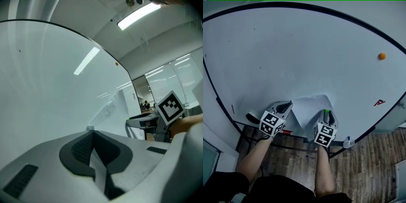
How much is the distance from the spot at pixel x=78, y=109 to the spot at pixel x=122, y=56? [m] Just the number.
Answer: 3.26
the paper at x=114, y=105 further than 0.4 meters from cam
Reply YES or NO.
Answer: NO.
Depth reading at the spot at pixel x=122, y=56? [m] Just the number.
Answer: 2.37
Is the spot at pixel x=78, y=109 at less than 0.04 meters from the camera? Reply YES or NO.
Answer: NO.
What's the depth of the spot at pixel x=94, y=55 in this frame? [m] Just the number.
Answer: 0.22
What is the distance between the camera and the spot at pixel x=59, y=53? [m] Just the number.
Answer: 0.10
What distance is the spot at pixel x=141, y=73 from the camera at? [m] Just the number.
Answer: 2.11
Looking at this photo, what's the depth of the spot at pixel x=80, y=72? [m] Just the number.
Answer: 0.14
